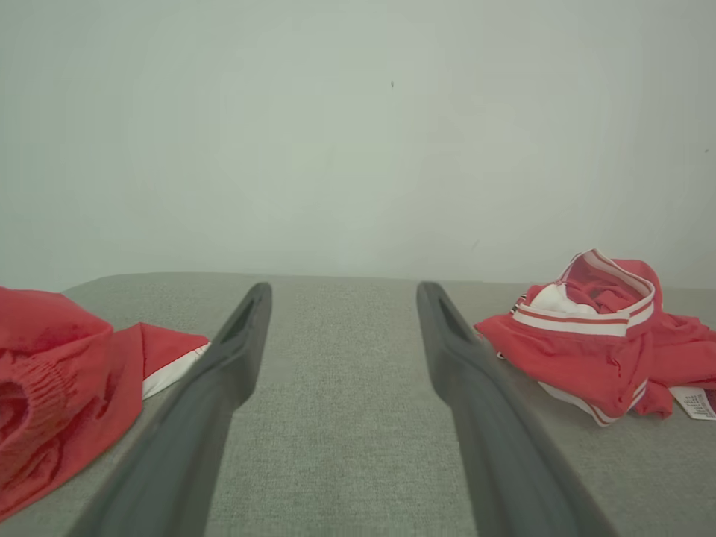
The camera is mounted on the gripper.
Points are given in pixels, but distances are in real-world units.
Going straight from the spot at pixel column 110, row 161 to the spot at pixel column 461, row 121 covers 22.2in.
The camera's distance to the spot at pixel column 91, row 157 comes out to 21.9in.
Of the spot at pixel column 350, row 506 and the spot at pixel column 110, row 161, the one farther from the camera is the spot at pixel column 110, row 161.
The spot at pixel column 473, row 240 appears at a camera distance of 26.3in.
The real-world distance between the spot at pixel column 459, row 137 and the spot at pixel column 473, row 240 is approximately 7.1in.
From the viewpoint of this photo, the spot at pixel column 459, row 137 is 23.5in away.
